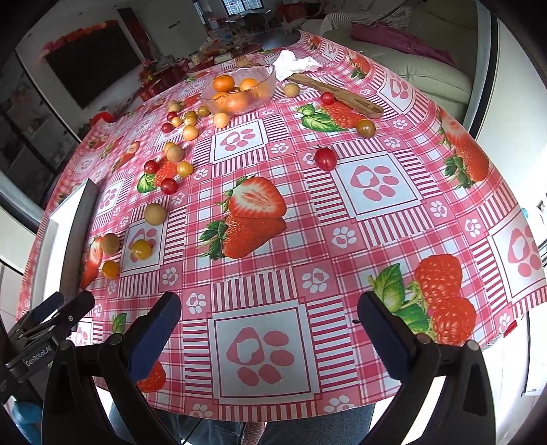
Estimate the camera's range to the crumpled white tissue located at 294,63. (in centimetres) about 29.4 cm
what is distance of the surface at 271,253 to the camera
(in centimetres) about 16.6 cm
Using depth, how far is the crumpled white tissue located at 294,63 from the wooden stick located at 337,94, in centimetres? about 13.6 cm
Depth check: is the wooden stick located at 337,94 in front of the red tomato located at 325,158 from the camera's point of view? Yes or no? no
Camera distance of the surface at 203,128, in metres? about 0.296 m
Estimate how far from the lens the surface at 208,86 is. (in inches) about 11.3 in
